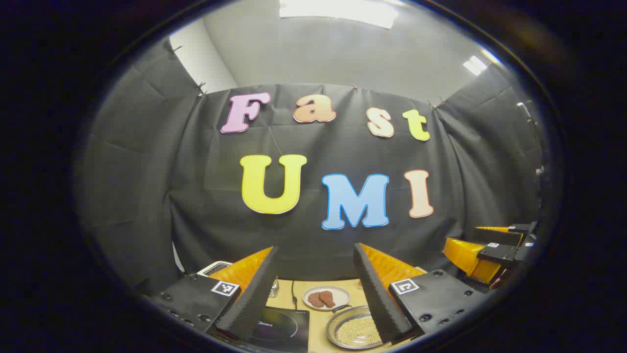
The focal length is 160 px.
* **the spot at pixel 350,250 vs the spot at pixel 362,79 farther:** The spot at pixel 362,79.
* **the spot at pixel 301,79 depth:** 2059 mm.
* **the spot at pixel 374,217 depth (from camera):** 741 mm.
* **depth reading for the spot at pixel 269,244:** 704 mm.
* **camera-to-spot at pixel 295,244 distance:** 714 mm.
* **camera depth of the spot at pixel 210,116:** 819 mm.
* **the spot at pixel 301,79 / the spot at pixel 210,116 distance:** 1892 mm.
